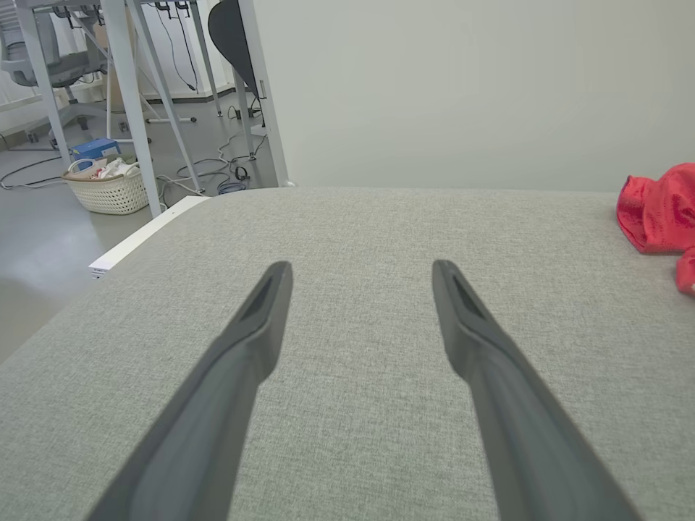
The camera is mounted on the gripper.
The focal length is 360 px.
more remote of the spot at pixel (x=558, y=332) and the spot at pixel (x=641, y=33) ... the spot at pixel (x=641, y=33)
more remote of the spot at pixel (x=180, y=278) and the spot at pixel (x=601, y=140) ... the spot at pixel (x=601, y=140)
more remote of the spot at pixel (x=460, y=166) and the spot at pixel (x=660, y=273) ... the spot at pixel (x=460, y=166)
